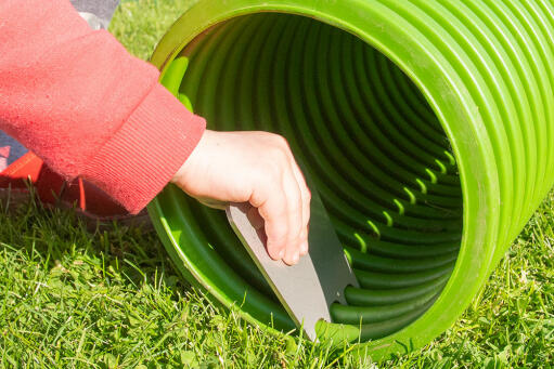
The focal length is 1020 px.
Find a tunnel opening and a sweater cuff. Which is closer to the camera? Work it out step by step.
Tunnel opening: pixel (342, 156), depth ≈ 82.8 cm
Sweater cuff: pixel (145, 150), depth ≈ 59.4 cm
Comparison: 59.4 < 82.8
Closer: sweater cuff
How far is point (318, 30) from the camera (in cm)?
83.7
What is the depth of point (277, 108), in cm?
79.4
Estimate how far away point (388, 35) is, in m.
0.561
